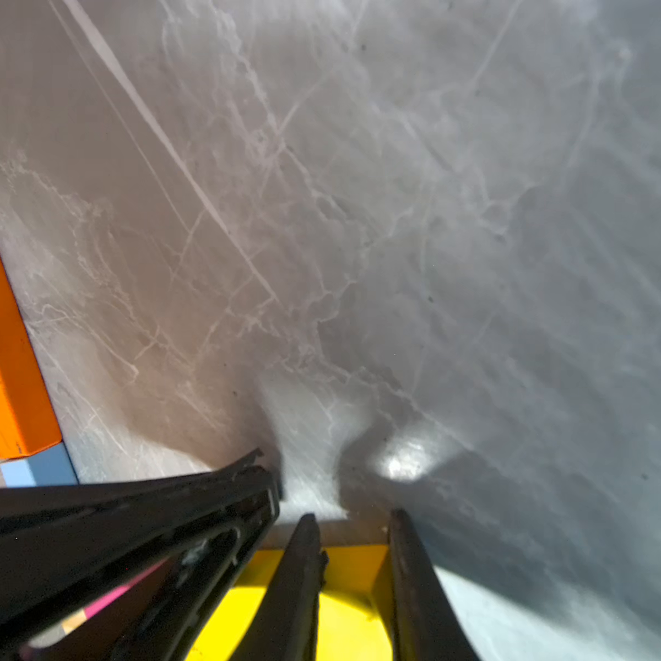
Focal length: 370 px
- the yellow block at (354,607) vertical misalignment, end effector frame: down by 1.0 cm
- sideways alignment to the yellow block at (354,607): left by 0.1 cm
